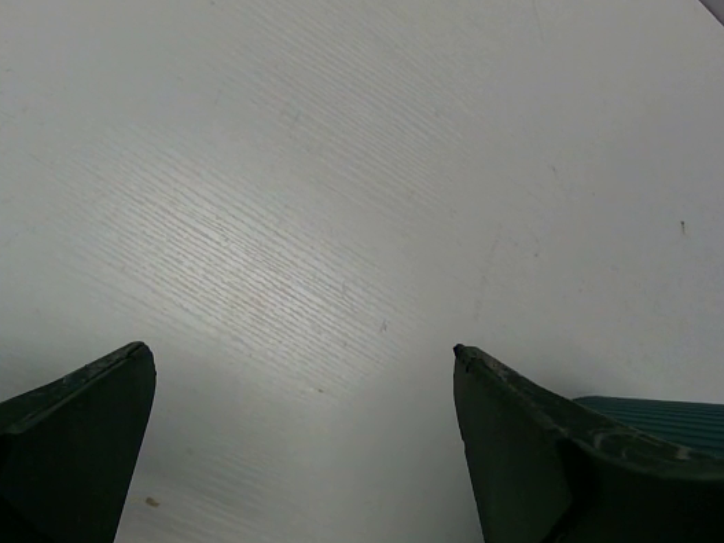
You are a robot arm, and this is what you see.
distance camera the point at (182, 448) Its depth is about 258 mm.
distance camera the point at (2, 457) Its depth is about 75 mm.
distance camera the point at (25, 83) Its depth is about 244 mm.
